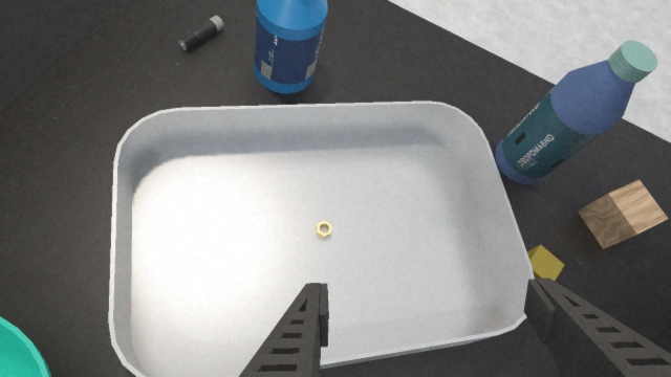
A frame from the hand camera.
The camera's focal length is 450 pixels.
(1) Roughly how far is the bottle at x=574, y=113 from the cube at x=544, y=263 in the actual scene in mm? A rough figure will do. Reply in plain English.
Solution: Measured in 3D, the distance from the bottle at x=574, y=113 to the cube at x=544, y=263 is 133mm.
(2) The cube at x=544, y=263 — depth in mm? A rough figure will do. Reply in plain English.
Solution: Relative to the camera, the cube at x=544, y=263 sits at a depth of 405mm.
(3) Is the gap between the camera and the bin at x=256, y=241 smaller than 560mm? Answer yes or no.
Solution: yes
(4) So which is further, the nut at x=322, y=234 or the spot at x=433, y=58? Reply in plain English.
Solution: For the nut at x=322, y=234 versus the spot at x=433, y=58, the deeper object is the spot at x=433, y=58.
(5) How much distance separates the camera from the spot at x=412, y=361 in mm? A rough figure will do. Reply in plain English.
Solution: As far as I can tell, the spot at x=412, y=361 is 372mm from the camera.
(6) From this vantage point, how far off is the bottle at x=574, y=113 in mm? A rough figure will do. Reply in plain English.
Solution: As far as I can tell, the bottle at x=574, y=113 is 374mm from the camera.
